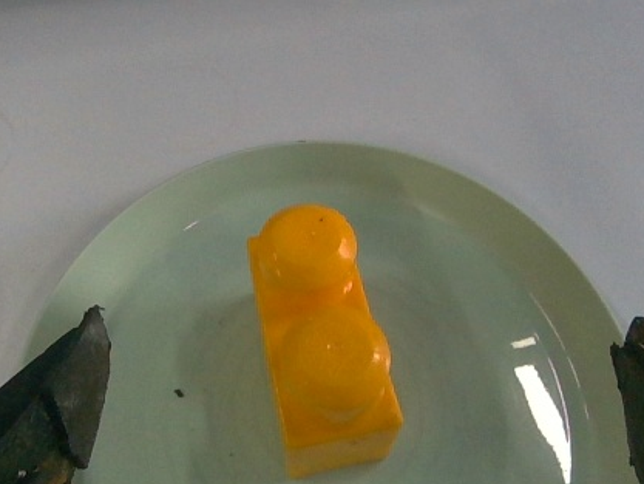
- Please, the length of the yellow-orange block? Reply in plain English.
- The true length of the yellow-orange block, not its pixel size, is 7.3 cm.
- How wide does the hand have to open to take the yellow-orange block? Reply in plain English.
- The width of the yellow-orange block is 3.1 cm.
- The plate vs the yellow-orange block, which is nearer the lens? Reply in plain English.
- Of the two, the plate and the yellow-orange block, the one nearest the camera is the yellow-orange block.
